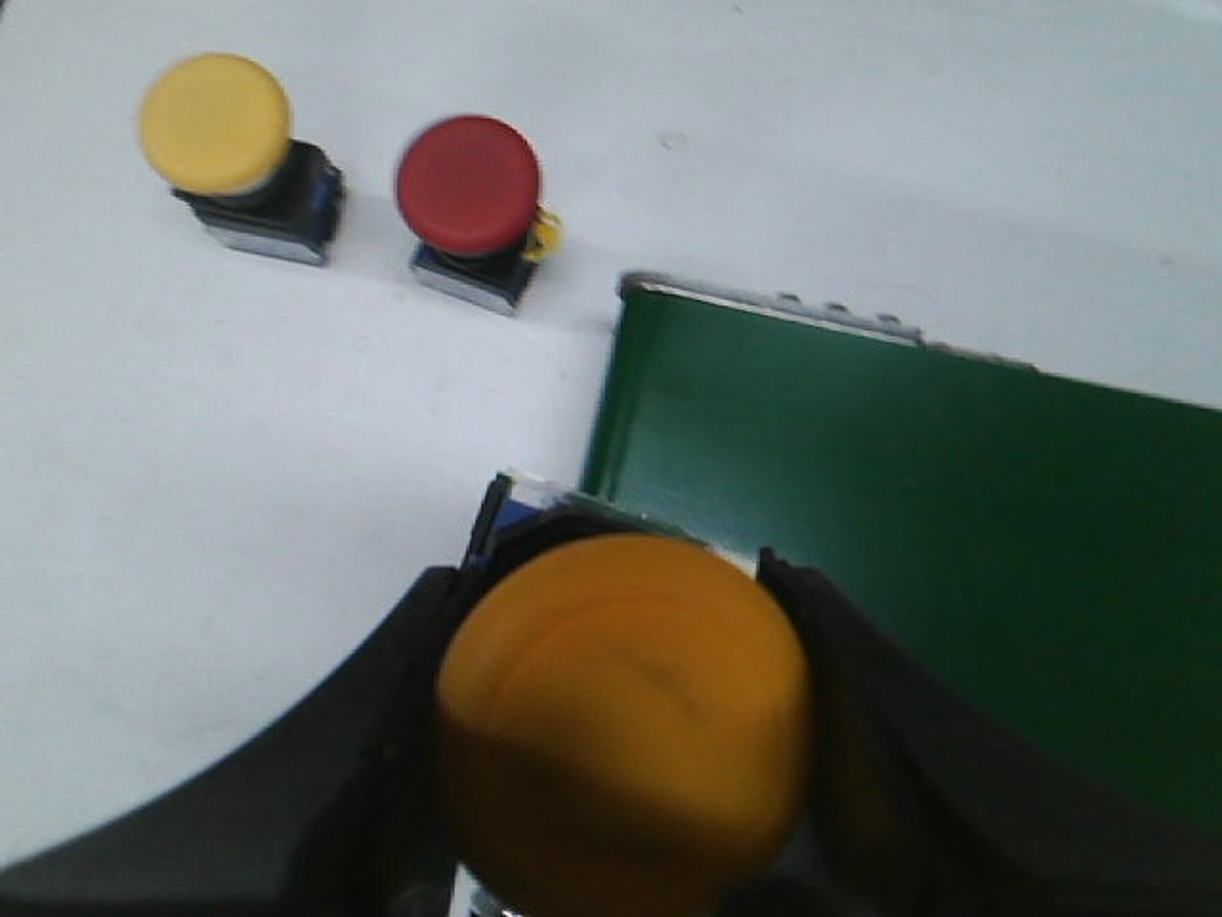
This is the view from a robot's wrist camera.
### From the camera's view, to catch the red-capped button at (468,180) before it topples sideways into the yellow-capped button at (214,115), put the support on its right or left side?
left

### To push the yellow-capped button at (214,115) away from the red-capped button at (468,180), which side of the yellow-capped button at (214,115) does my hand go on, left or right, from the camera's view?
right

